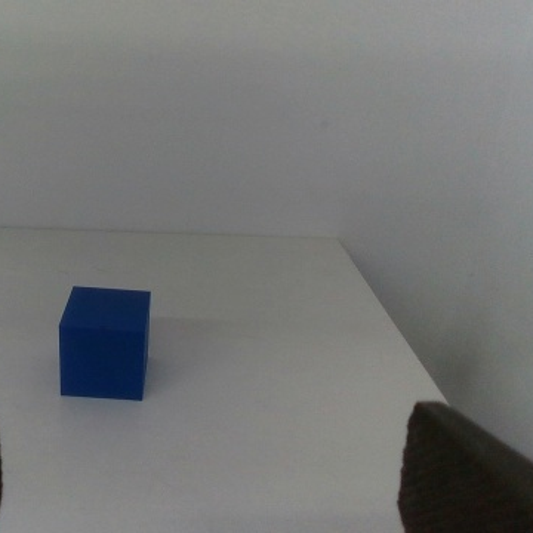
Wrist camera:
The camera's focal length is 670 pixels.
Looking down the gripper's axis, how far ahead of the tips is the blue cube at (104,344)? About 25.4 centimeters
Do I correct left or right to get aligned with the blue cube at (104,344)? Left
